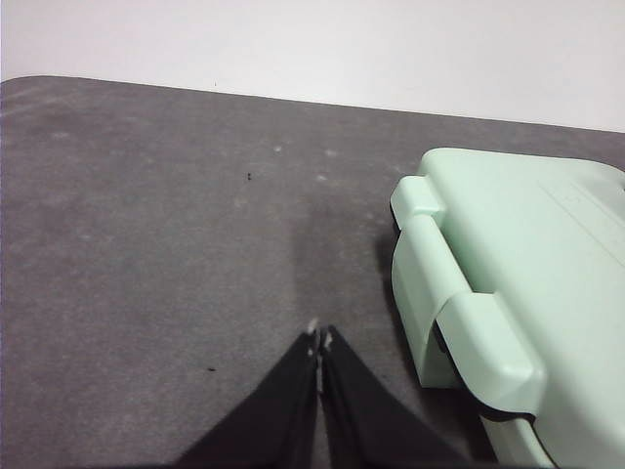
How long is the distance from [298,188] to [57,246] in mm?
218

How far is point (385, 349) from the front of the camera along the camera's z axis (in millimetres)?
280

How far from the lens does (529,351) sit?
0.596ft

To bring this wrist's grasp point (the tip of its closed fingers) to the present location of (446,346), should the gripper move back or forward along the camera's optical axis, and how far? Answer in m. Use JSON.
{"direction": "forward", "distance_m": 0.089}

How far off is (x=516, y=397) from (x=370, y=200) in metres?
0.29

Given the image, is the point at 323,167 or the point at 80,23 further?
the point at 80,23

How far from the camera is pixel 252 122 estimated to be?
1.933ft

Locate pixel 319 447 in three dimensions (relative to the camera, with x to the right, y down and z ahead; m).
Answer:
(0.000, 0.106, 0.223)

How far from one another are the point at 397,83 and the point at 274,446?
0.68m

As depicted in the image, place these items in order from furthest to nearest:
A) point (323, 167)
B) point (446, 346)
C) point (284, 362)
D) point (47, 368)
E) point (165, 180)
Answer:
point (323, 167) > point (165, 180) > point (47, 368) > point (446, 346) > point (284, 362)

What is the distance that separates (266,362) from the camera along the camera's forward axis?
26.1cm

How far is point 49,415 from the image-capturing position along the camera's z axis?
21.8cm

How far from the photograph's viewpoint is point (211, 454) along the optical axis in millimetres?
68

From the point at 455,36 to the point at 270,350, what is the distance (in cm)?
57.0

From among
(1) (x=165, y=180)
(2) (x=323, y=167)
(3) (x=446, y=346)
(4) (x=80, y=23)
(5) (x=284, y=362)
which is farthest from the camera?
(4) (x=80, y=23)

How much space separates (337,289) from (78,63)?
557 mm

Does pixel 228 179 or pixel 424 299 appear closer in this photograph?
pixel 424 299

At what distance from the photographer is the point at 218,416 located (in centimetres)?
22.9

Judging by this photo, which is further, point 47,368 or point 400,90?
point 400,90

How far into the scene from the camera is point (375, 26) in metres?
0.64

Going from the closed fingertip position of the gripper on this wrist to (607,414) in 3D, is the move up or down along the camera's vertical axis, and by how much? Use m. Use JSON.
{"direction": "down", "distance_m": 0.033}

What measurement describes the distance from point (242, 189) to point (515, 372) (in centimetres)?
31.5

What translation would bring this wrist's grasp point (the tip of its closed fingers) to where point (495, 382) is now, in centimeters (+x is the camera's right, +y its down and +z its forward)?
(7.0, 3.0, 5.6)

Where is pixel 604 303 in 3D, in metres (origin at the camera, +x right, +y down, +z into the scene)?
(0.128, 0.031, 0.200)

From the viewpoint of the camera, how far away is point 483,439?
0.23 meters

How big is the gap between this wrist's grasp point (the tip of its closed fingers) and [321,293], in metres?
0.20

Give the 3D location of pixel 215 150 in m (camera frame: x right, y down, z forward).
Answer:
(-0.117, -0.095, 0.498)
